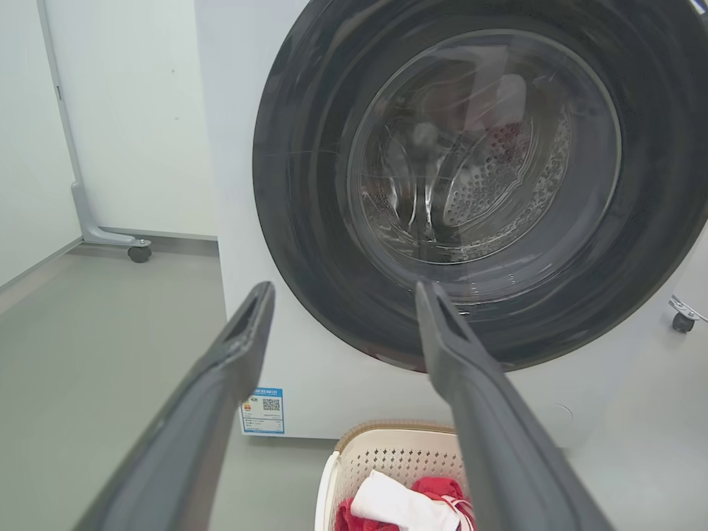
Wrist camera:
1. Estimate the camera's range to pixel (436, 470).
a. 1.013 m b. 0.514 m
b. 0.514 m
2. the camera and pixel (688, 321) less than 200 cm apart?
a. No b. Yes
b. Yes
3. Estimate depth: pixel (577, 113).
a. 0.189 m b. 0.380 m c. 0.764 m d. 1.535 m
b. 0.380 m
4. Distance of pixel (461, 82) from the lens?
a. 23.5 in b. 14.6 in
b. 14.6 in
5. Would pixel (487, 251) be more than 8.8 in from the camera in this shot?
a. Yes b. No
a. Yes
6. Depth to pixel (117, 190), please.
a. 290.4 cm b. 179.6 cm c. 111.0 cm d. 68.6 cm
c. 111.0 cm
